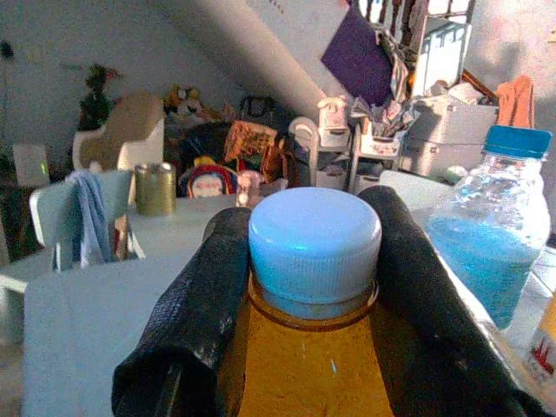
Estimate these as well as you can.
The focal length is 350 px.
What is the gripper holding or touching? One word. Bottle
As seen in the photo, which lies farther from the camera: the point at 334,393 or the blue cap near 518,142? blue cap near 518,142
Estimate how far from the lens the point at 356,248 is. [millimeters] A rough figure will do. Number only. 67
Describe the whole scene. Two black gripper fingers surround an amber bottle with a pale cap in a cluttered room with a sloped ceiling. A clear bottle with a blue cap and blue liquid stands to the right, and a chair with a cloth over it and a metal can are on the left. Toys, bags and other household items are piled up in the background.
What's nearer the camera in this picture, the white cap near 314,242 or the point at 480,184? white cap near 314,242
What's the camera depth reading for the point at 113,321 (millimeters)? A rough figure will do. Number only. 323
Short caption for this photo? Gripper around a capped amber bottle
